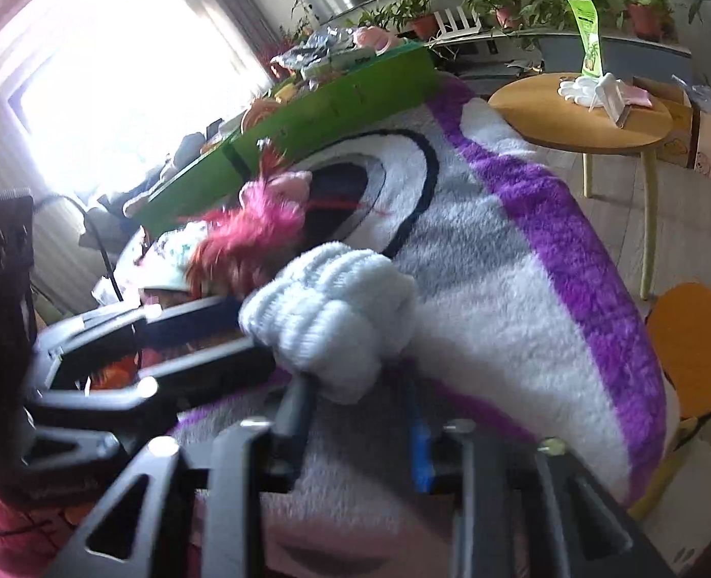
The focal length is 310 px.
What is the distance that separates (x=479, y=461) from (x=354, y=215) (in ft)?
0.617

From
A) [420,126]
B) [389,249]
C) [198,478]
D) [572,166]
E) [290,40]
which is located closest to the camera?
[198,478]

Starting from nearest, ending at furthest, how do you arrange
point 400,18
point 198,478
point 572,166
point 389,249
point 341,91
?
point 198,478, point 389,249, point 341,91, point 572,166, point 400,18

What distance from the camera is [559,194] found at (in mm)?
143

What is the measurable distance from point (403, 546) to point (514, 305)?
0.106m

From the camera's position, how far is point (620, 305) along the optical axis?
96mm

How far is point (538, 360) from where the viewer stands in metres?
0.103

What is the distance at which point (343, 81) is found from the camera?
0.987 feet

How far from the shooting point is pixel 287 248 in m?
0.183

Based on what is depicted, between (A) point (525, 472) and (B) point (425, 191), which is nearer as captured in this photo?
(A) point (525, 472)

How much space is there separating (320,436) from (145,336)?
94 mm

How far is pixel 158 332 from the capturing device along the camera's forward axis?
0.126 meters

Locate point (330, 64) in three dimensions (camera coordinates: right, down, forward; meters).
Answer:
(-0.034, -0.293, 0.332)

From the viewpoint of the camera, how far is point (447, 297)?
14.2cm

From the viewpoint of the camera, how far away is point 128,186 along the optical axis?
1.485m

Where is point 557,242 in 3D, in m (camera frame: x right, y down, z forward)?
(0.098, -0.023, 0.128)

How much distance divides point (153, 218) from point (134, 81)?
2522 mm

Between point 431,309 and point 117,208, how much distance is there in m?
2.042

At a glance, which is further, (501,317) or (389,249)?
(389,249)

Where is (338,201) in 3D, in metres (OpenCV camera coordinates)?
(-0.014, -0.070, 0.246)

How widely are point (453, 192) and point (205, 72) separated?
9.512 ft

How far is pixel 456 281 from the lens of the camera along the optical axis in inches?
5.71

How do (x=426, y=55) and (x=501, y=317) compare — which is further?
(x=426, y=55)
